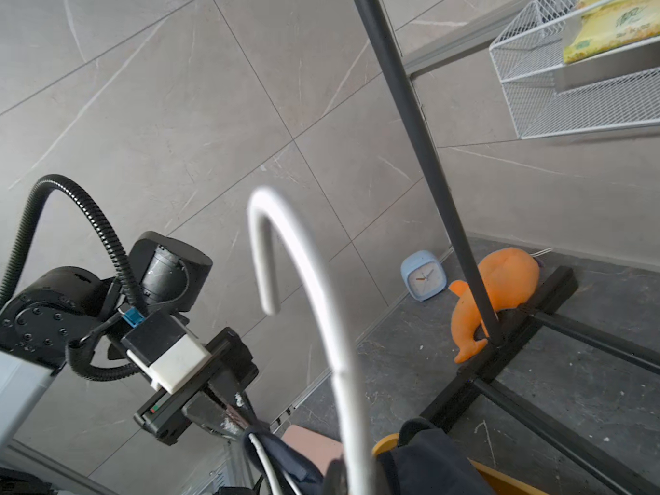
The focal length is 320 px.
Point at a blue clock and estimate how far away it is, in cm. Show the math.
Location: (420, 270)
Edges: (413, 254), (433, 295)
Size in pixels = √((433 − 413)² + (295 − 254)²) = 46 px
Real size ≈ 10.3 cm
Distance = focal length × real size ÷ size in pixels = 320 × 10.3 ÷ 46 = 71.7 cm
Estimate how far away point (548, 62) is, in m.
0.388
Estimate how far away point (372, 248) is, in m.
0.831
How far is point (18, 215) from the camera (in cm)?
50.2
